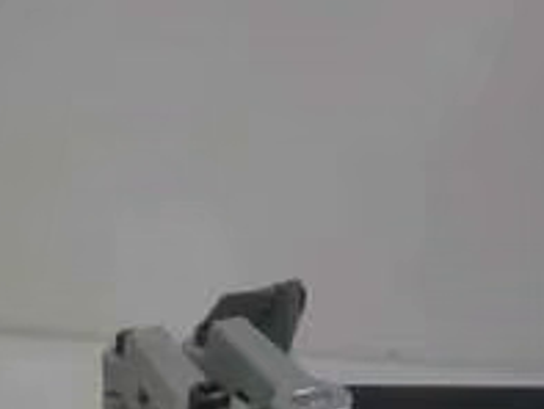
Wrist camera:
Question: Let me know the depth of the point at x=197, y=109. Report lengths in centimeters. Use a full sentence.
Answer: The estimated depth of the point at x=197, y=109 from the camera is 60.4 centimeters.

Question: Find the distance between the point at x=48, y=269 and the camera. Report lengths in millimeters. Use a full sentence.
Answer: The point at x=48, y=269 is at a depth of 656 millimeters.

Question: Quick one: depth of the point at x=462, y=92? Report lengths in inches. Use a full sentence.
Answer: Measured from the camera, the point at x=462, y=92 is 21.9 inches away.

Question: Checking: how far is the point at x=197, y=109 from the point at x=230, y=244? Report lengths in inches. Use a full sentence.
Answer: The point at x=230, y=244 lies at a distance from the point at x=197, y=109 of about 3.6 inches.

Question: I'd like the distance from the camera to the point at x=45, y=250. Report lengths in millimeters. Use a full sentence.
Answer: The depth of the point at x=45, y=250 is 653 millimeters.

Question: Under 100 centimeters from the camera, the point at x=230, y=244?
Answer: yes

